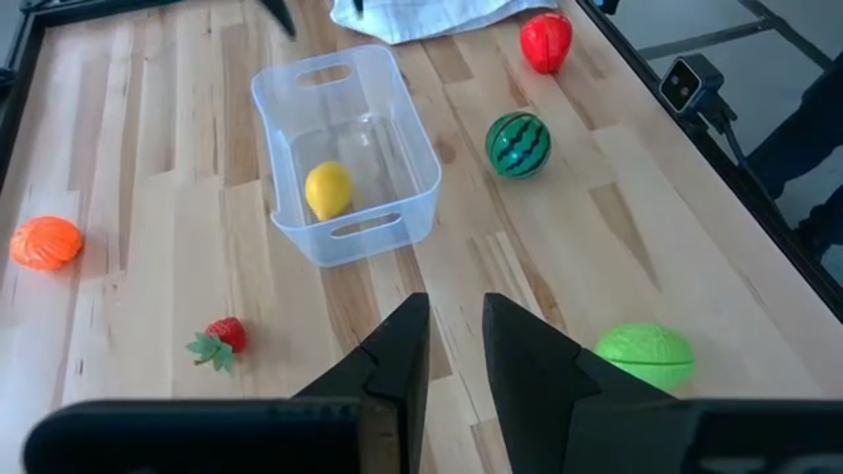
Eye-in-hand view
Operator: When passing the striped watermelon over to the lemon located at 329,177, does the object travel rightward in the photo?
A) yes
B) no
Robot: B)
Operator: If objects in the photo were listed from top to bottom, which of the strawberry located at 220,342 or the lemon would come later?
A) the strawberry
B) the lemon
Robot: A)
Operator: After turning the picture upside down, would the strawberry located at 220,342 end up nearer the bottom edge than the striped watermelon?
A) no
B) yes
Robot: A)
Operator: If the striped watermelon were shoved sideways into the strawberry located at 220,342, which side of the striped watermelon would take the hit, right or left, as the camera sees it?
A) right
B) left
Robot: B)
Operator: Which side of the gripper, from the camera's view, would a correct description put the lemon on, left or right?
A) right
B) left
Robot: B)
